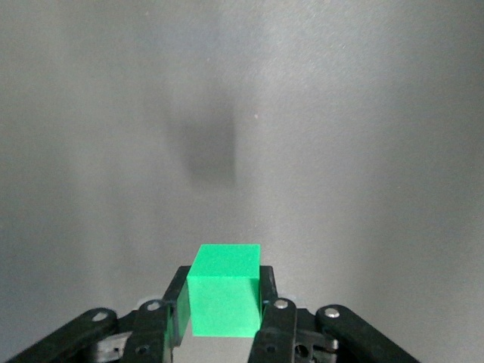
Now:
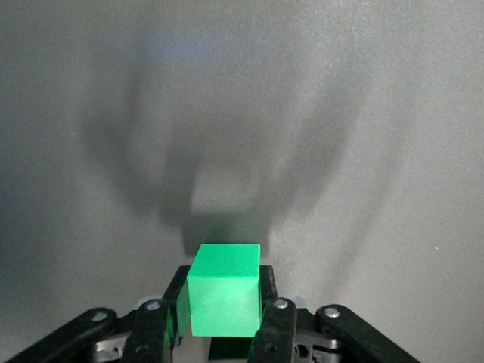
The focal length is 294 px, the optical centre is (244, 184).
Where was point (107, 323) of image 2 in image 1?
on the gripper
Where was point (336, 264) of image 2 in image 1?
out of view
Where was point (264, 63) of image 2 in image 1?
hidden
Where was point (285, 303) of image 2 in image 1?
on the gripper
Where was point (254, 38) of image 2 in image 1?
hidden
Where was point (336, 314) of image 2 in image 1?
on the gripper
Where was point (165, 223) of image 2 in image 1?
out of view
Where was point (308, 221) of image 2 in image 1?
out of view
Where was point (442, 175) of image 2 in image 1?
out of view
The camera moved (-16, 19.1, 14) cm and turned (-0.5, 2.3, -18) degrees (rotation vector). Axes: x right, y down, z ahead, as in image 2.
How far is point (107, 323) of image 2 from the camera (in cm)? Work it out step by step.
Same point in image 1: it moves with the camera, so can't triangulate
Estimated depth ~ 10.6 cm
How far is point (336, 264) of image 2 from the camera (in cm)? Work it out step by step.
Same point in image 1: out of view, so can't triangulate
Estimated depth ~ 18.0 cm
